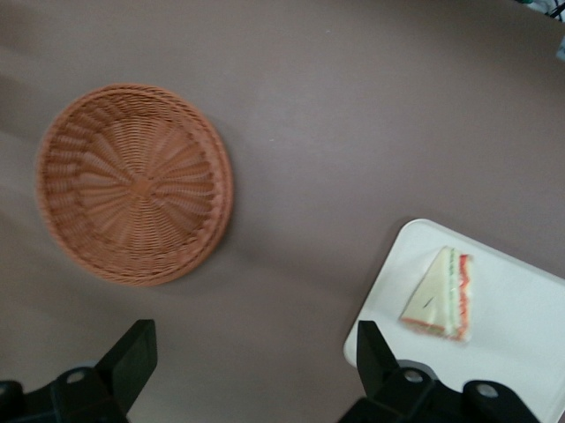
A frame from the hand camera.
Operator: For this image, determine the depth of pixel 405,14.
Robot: 504 mm
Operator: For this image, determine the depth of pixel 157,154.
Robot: 526 mm
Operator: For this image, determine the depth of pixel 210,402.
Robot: 584 mm
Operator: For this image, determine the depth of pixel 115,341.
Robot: 576 mm
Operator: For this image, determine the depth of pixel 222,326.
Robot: 567 mm
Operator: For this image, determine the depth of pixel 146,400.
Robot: 587 mm
